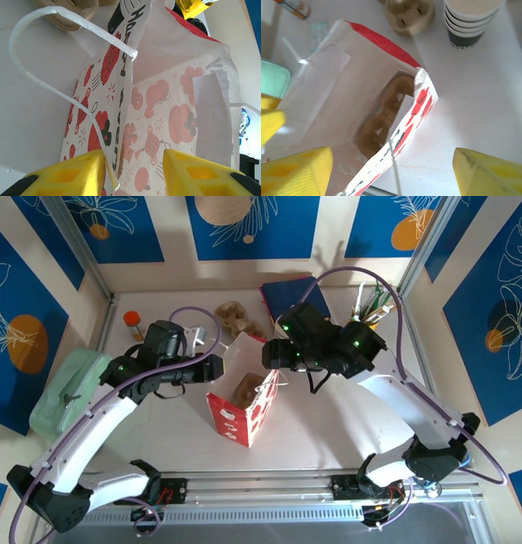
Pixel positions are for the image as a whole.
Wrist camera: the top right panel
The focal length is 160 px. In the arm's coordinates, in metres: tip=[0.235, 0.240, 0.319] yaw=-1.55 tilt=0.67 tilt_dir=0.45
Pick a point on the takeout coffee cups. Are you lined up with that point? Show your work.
Takeout coffee cups: pixel (467, 22)
Going straight down, the gripper lands at: (432, 128)
Gap right in the image ≈ 0.069 m
Gap up in the image ≈ 0.170 m
Image right, in the arm's axes = (cos(yaw), sin(yaw)) = (cos(-1.55), sin(-1.55)) = (0.021, -1.000)
Image up, in the arm's axes = (-sin(yaw), cos(yaw)) = (1.000, 0.021)
Move = gap right * image right + gap up * image up = 0.069 * (0.021, -1.000) + 0.170 * (1.000, 0.021) = (0.171, -0.065) m
New position = tip + move = (0.235, 0.240) + (0.171, -0.065) = (0.406, 0.175) m
Length of the move = sqrt(0.171^2 + (-0.065)^2) = 0.183 m
Lined up (within 0.02 m)? 0.183 >= 0.02, so no
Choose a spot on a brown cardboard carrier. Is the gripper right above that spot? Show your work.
Brown cardboard carrier: pixel (387, 110)
Going straight down, the gripper lands at: (432, 128)
Gap right in the image ≈ -0.101 m
Gap up in the image ≈ 0.042 m
Image right, in the arm's axes = (cos(yaw), sin(yaw)) = (cos(-1.55), sin(-1.55)) = (0.021, -1.000)
Image up, in the arm's axes = (-sin(yaw), cos(yaw)) = (1.000, 0.021)
Move = gap right * image right + gap up * image up = -0.101 * (0.021, -1.000) + 0.042 * (1.000, 0.021) = (0.040, 0.102) m
New position = tip + move = (0.235, 0.240) + (0.040, 0.102) = (0.275, 0.342) m
Length of the move = sqrt(0.040^2 + 0.102^2) = 0.110 m
Lined up (within 0.02 m)? 0.110 >= 0.02, so no
